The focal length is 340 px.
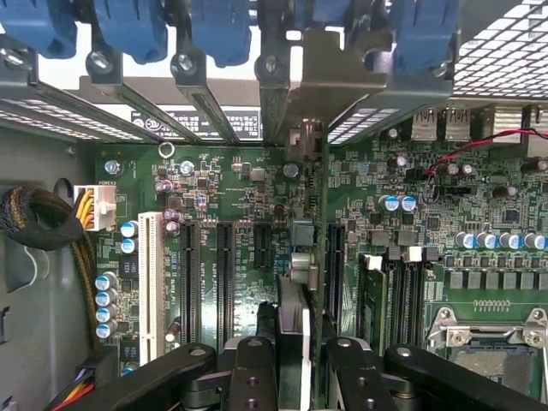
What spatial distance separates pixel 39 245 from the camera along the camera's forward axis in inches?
5.22

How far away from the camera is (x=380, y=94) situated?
83 mm

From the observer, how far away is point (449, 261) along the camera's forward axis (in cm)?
19.5

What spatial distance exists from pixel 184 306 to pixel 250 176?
0.083m

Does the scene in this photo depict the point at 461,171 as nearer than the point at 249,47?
No

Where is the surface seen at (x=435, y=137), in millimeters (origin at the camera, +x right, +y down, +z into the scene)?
(85, -38, 175)

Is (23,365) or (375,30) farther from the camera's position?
(23,365)

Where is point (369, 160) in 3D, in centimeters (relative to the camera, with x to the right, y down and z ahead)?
(5.4, -2.8, 19.1)

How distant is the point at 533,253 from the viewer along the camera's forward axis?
19.6 cm

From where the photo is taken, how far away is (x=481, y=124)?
17.1 cm

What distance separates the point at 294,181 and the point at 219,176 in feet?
0.140

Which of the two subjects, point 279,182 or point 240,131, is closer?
point 240,131

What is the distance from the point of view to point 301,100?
0.306 ft

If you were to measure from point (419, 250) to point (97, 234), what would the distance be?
0.177 metres

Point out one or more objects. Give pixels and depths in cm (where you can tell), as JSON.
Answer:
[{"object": "CPU socket", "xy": [487, 337], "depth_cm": 19.6}, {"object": "motherboard", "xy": [257, 197], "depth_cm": 19.1}, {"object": "pale metal bracket", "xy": [311, 94], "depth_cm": 8.6}, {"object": "gpu", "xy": [293, 321]}]

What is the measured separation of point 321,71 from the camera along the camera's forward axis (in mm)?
80

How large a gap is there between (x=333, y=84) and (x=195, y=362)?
0.263 feet

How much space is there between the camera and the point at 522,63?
0.372 ft
